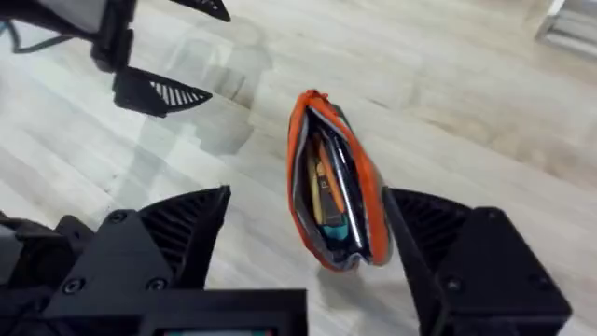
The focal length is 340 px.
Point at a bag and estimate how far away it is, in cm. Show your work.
Pixel: (334, 178)
Edges: (319, 94), (347, 269)
Size in the image = √((347 − 319)² + (269 − 94)²) = 177 px
Actual size ≈ 21.0 cm
Distance = focal length × actual size ÷ size in the image = 340 × 21.0 ÷ 177 = 40.3 cm
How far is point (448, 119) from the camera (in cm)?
45.1
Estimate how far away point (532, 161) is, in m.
0.412
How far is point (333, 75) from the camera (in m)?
0.511
